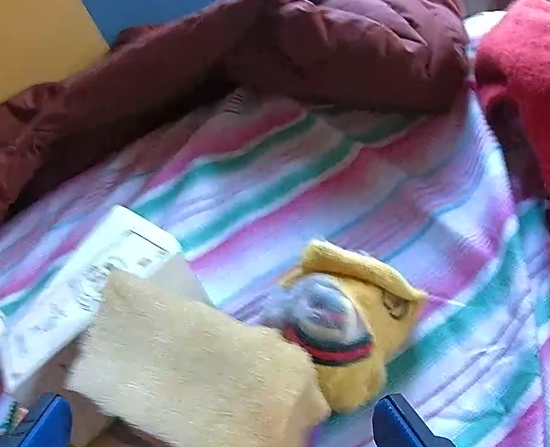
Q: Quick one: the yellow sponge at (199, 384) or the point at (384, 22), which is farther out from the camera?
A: point at (384, 22)
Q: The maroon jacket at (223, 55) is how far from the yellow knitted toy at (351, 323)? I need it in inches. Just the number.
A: 9.3
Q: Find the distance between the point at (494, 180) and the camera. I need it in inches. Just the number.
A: 7.6
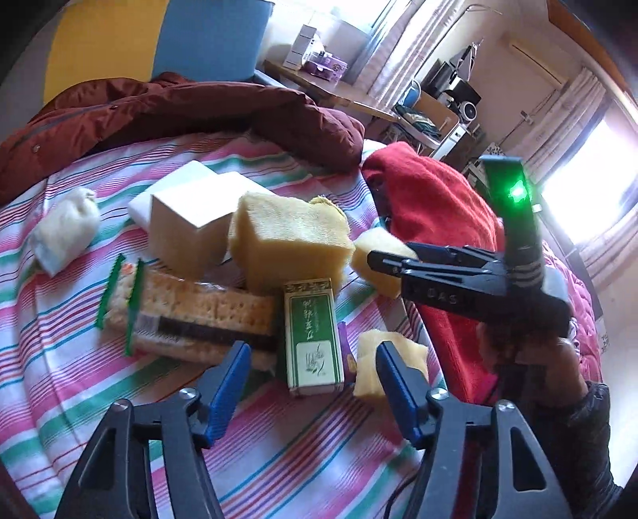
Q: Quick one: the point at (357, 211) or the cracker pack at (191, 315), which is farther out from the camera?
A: point at (357, 211)
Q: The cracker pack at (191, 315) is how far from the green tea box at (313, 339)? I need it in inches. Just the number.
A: 2.9
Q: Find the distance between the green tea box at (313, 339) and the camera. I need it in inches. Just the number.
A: 5.5
